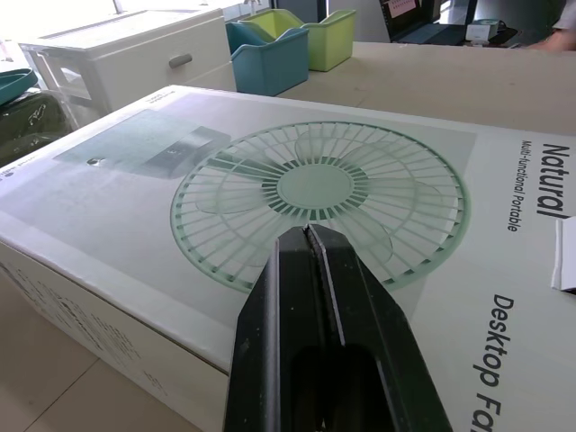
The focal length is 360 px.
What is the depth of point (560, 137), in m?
0.149
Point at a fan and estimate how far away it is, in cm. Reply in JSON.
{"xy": [366, 182], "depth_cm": 13.7}
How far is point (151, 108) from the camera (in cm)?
21.4
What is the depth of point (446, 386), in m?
0.075
